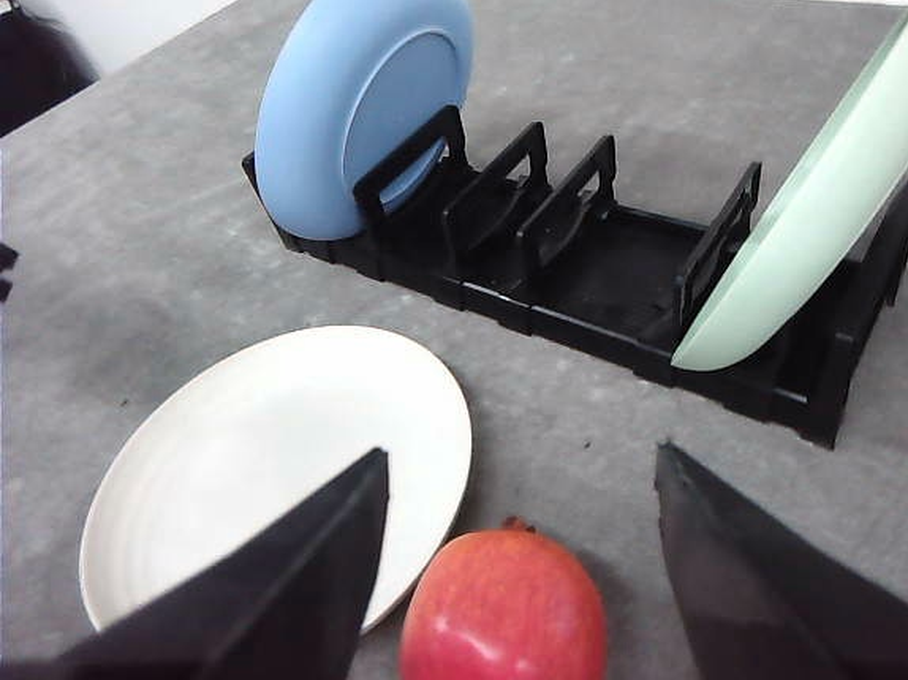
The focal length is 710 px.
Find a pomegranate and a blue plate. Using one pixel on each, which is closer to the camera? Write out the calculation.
Pomegranate: pixel (503, 608), depth: about 24.6 cm
Blue plate: pixel (374, 56), depth: about 39.2 cm
Comparison: 24.6 < 39.2
Answer: pomegranate
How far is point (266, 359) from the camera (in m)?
0.430
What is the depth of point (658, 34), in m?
0.669
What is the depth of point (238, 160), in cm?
64.5
